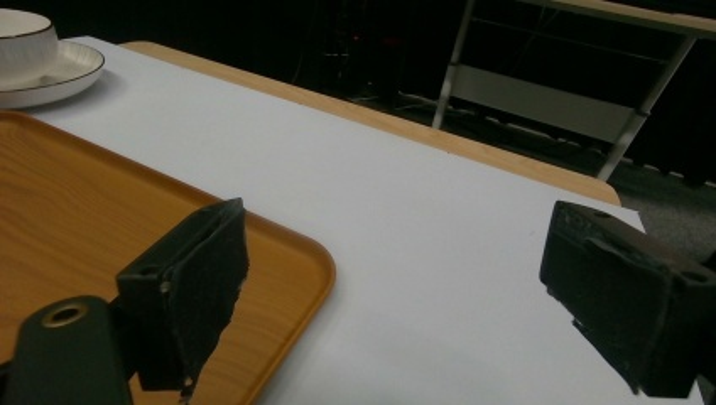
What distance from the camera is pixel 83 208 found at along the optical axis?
0.269 m

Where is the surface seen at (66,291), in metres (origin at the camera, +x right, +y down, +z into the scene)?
(-0.170, 0.052, 0.213)

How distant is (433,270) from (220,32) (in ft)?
5.135

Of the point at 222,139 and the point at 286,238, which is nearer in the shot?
the point at 286,238

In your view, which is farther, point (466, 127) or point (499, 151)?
point (466, 127)

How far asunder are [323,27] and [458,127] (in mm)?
882

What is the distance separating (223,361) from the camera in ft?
0.626

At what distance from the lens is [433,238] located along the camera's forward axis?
0.298 meters

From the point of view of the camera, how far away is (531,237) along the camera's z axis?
31.7 centimetres

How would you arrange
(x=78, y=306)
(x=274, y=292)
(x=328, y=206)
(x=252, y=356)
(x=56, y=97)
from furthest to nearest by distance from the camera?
(x=56, y=97) → (x=328, y=206) → (x=274, y=292) → (x=252, y=356) → (x=78, y=306)

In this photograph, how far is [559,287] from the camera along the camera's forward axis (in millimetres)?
89

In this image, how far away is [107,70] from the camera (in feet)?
1.596

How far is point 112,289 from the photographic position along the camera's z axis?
21.8 cm

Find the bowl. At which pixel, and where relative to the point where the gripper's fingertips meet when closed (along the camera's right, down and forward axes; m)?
(21, 46), offset (-0.347, -0.164, 0.256)

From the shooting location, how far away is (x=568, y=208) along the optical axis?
8.5 centimetres

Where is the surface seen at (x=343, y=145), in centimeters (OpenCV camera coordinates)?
(-1.5, -6.2, 40.4)

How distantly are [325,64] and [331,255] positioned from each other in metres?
1.571

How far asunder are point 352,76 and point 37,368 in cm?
205.8
